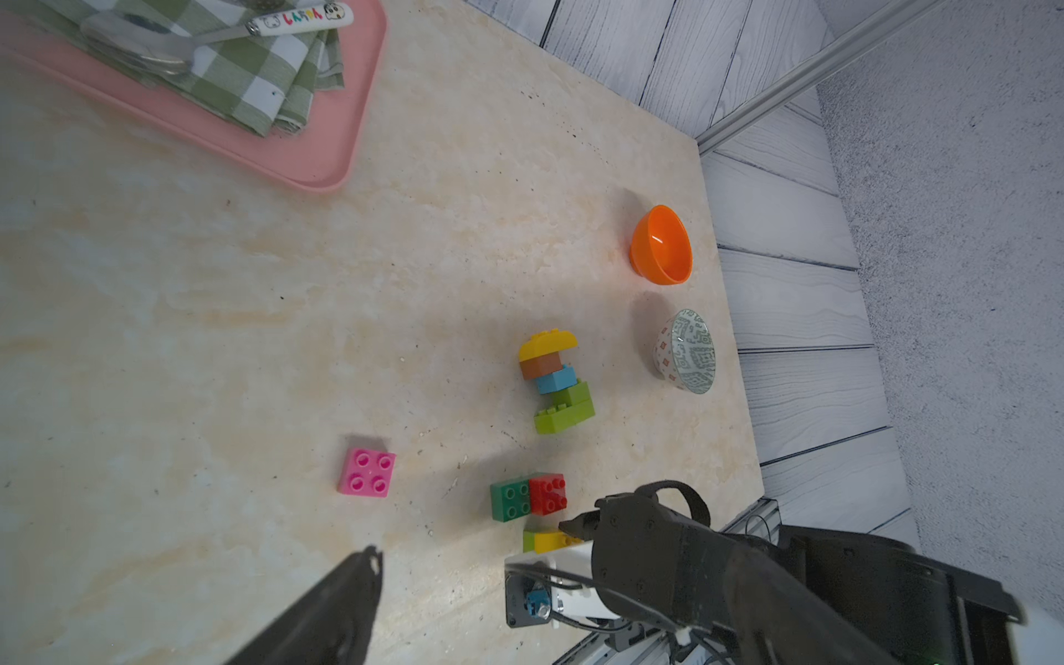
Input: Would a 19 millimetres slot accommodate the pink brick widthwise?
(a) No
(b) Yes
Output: a
